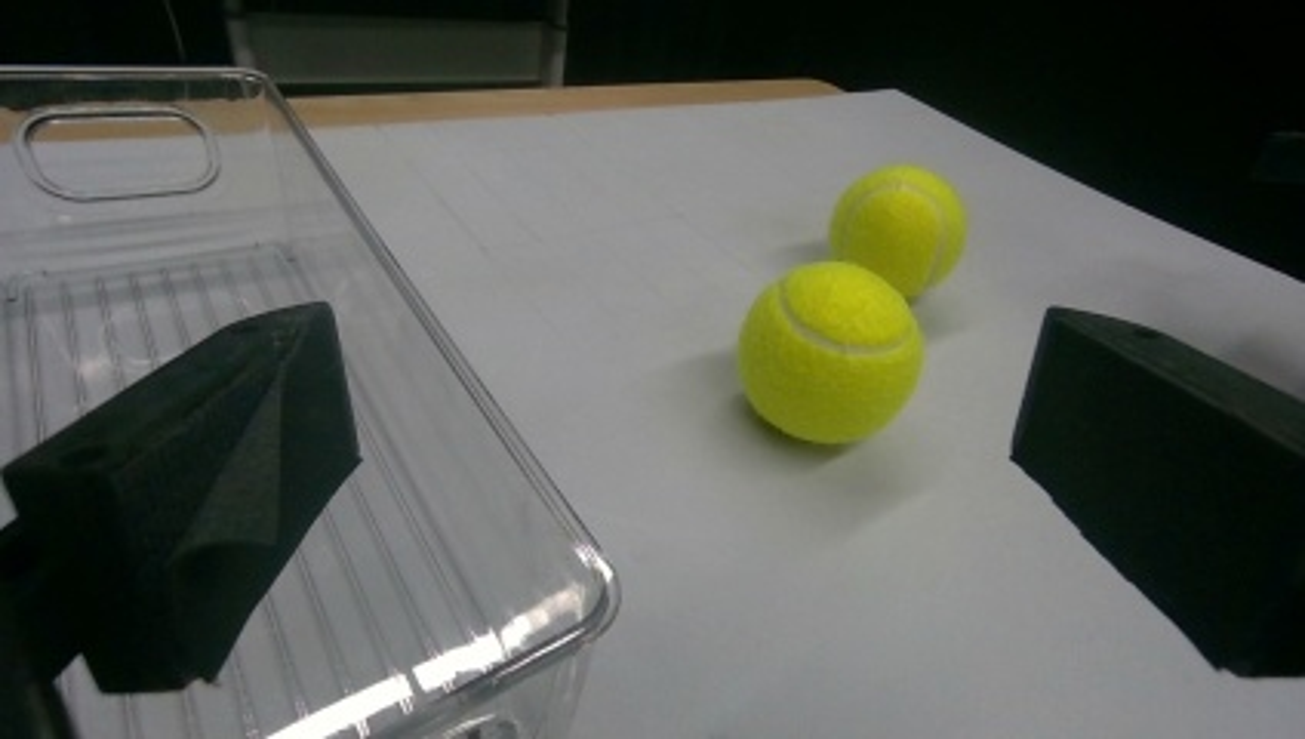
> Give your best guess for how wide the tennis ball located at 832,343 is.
0.062 metres
